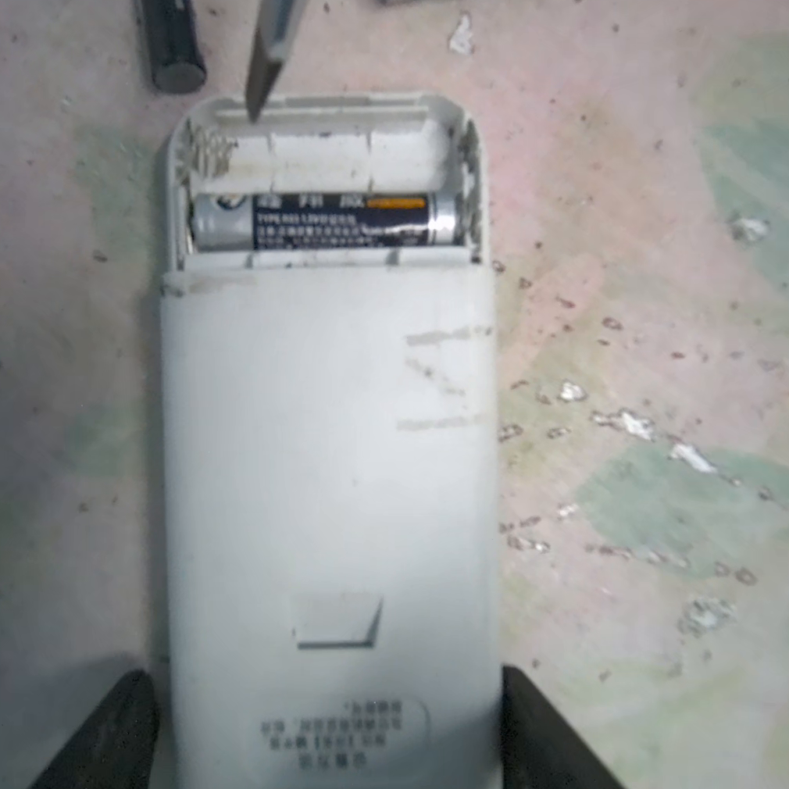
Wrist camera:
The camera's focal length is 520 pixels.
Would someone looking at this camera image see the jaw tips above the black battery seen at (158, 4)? no
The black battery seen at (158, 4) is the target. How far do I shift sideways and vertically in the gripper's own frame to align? 0.026 m left, then 0.102 m up
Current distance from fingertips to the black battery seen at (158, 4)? 0.116 m
